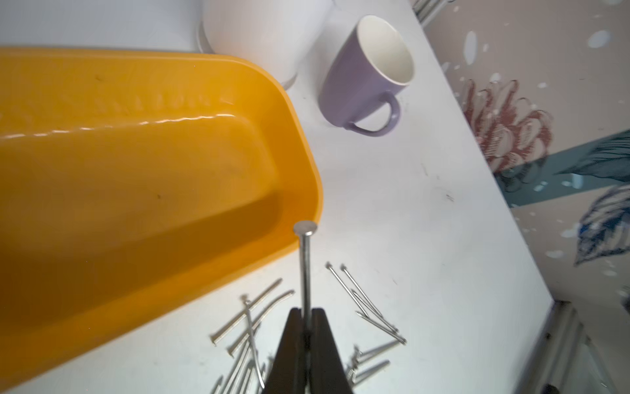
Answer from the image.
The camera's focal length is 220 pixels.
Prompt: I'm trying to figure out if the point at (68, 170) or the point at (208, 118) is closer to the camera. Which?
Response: The point at (68, 170)

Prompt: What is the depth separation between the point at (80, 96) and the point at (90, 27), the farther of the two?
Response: Approx. 5 centimetres

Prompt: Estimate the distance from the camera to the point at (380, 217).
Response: Approx. 31 centimetres

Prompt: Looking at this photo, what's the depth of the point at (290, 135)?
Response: Approx. 21 centimetres

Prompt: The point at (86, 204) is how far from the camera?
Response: Approx. 17 centimetres

